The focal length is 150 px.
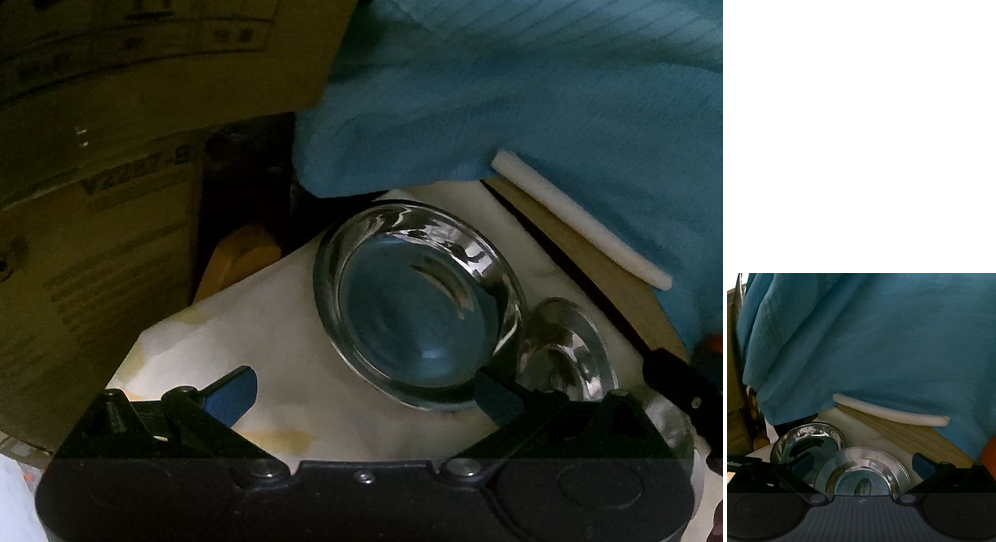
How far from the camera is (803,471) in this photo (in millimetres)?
101

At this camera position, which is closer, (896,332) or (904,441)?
(896,332)

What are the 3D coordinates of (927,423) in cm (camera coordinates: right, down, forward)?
(11.8, 2.8, 25.4)

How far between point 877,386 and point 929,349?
0.127 metres

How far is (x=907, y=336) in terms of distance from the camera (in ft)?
0.711

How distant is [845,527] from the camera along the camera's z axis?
3.7 centimetres

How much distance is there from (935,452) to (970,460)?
0.065 meters

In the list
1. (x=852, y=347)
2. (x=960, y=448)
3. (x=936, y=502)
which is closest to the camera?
(x=936, y=502)

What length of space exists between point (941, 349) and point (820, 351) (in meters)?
0.199

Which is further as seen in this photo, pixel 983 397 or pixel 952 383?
pixel 952 383

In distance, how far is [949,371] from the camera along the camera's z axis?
211 millimetres

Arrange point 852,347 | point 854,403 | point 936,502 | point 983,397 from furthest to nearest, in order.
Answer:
point 854,403 > point 852,347 > point 983,397 > point 936,502

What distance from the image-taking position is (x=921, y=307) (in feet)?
0.568

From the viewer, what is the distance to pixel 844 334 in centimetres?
23.9

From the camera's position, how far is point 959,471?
7.6cm

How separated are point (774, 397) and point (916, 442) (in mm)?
279

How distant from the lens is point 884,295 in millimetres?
176

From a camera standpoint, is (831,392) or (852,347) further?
(831,392)

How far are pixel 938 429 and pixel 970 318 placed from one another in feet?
0.651

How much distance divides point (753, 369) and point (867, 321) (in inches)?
7.81

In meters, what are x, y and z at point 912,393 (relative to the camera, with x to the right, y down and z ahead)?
(0.096, -0.027, 0.275)

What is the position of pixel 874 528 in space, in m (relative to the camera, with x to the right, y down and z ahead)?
(0.004, 0.038, 0.037)

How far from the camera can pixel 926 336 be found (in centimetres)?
20.0
